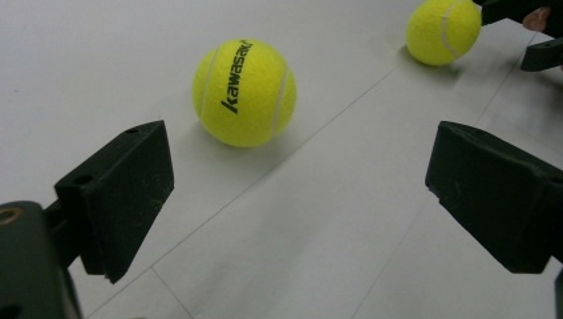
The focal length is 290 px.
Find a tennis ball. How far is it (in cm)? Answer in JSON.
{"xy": [243, 84], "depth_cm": 15.4}
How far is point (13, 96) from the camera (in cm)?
18.7
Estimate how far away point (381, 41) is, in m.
0.32
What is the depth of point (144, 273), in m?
0.14
